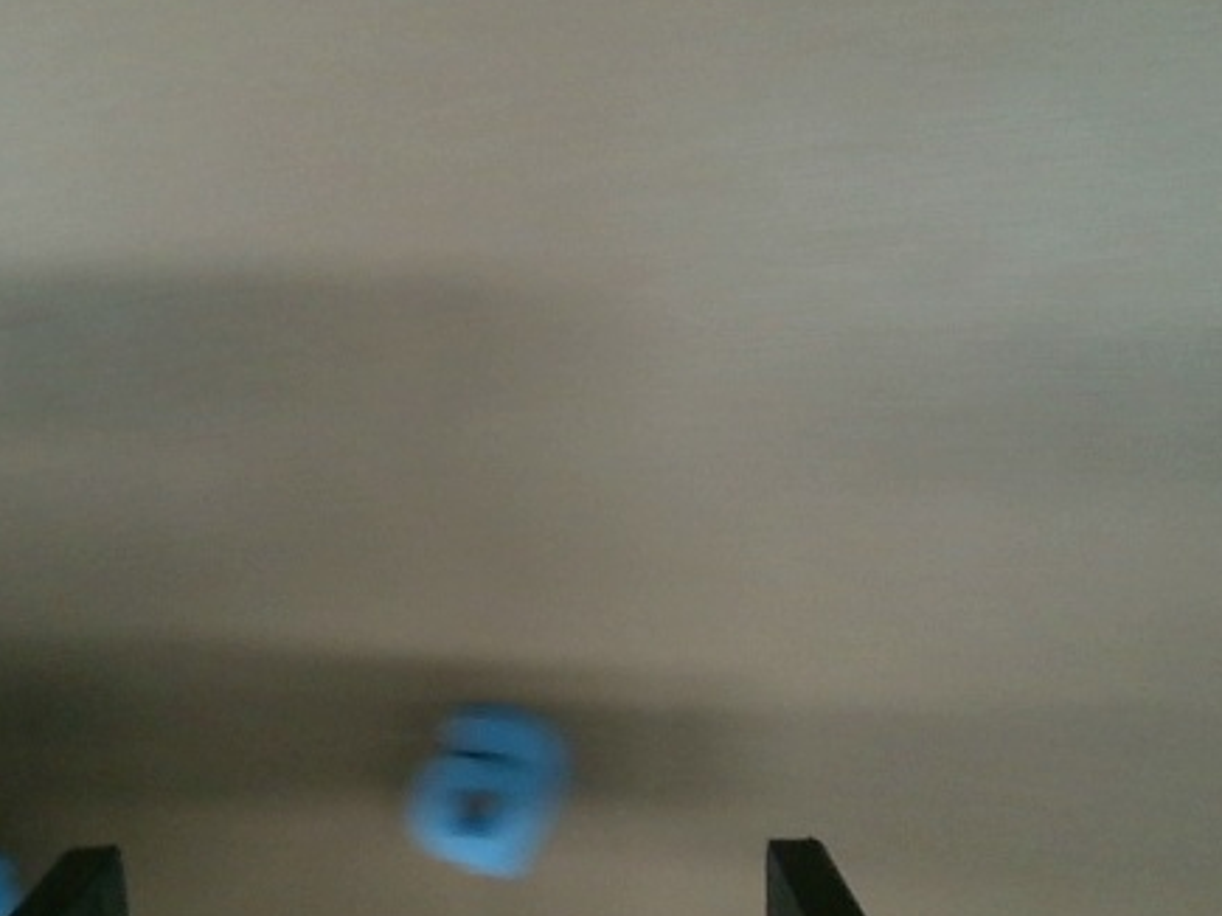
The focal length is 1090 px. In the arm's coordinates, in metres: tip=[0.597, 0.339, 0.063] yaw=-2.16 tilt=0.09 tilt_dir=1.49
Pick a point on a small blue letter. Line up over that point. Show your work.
Small blue letter: pixel (487, 793)
Going straight down, the gripper lands at: (488, 706)
Offset right in the picture ~ -0.001 m
Offset up in the picture ~ -0.019 m
Picture right, in the arm's axes = (cos(yaw), sin(yaw)) = (cos(-2.16), sin(-2.16)) = (-0.556, -0.831)
Picture up, in the arm's axes = (-sin(yaw), cos(yaw)) = (0.831, -0.556)
Move = offset right * picture right + offset up * picture up = -0.001 * (-0.556, -0.831) + (-0.019) * (0.831, -0.556) = (-0.015, 0.011) m
Goal = tip + move = (0.597, 0.339) + (-0.015, 0.011) = (0.582, 0.350) m
Length of the move = sqrt((-0.015)**2 + 0.011**2) = 0.019 m
Already lined up (within 0.02 m)? 0.019 < 0.02, so yes
